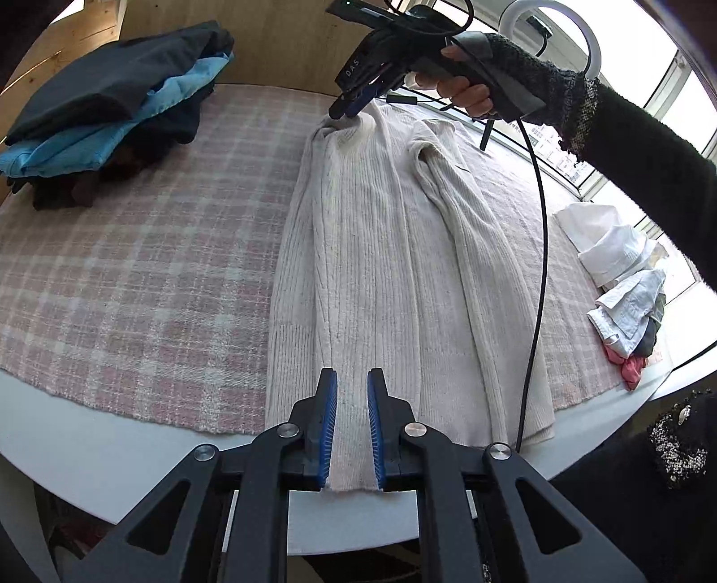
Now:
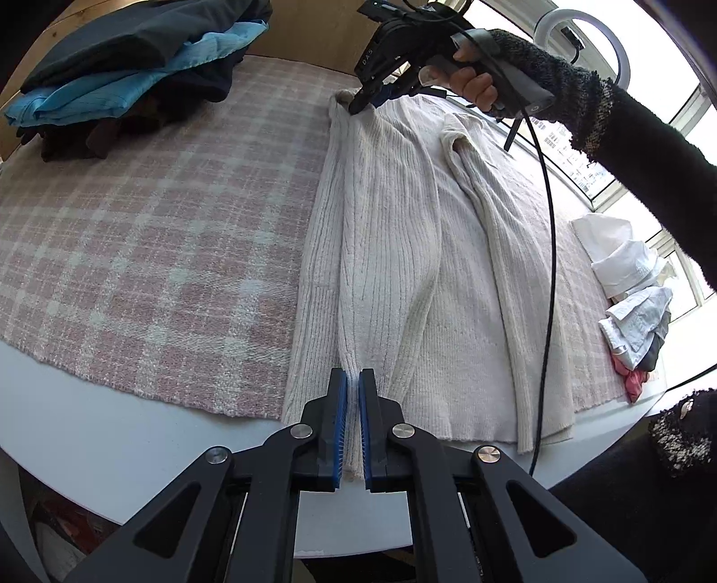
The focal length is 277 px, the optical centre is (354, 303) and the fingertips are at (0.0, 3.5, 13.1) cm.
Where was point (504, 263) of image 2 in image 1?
[472, 270]
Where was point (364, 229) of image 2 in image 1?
[335, 260]
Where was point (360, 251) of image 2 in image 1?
[332, 283]
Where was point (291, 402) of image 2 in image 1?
[269, 416]
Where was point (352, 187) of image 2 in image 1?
[320, 216]
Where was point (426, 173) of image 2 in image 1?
[393, 191]
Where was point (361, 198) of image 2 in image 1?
[330, 228]
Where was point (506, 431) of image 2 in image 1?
[479, 436]
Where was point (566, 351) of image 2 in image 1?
[543, 350]
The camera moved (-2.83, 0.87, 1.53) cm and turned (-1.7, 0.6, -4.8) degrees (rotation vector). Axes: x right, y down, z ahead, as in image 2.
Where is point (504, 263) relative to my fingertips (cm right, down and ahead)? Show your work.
Match in image 1: (472, 270)
Lens distortion: too large to triangulate
Depth by eye ≈ 22.9 cm
Right of the camera ≈ 14.0 cm
Down from the camera ≈ -3.8 cm
From the fingertips = (right, down, depth) − fingertips = (14.0, -3.8, 22.9) − (0.0, 3.5, 13.1) = (14.0, -7.3, 9.8) cm
Between the fingers? no
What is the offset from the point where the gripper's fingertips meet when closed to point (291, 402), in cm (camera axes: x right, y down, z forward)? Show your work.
Match in image 1: (269, 416)
Lens distortion: too large to triangulate
Depth by eye ≈ 13.1 cm
Right of the camera ≈ -3.2 cm
Down from the camera ≈ 5.0 cm
From the fingertips = (right, down, depth) − fingertips = (-3.2, 5.0, 13.1) − (0.0, 3.5, 13.1) = (-3.2, 1.5, 0.0) cm
Between the fingers? maybe
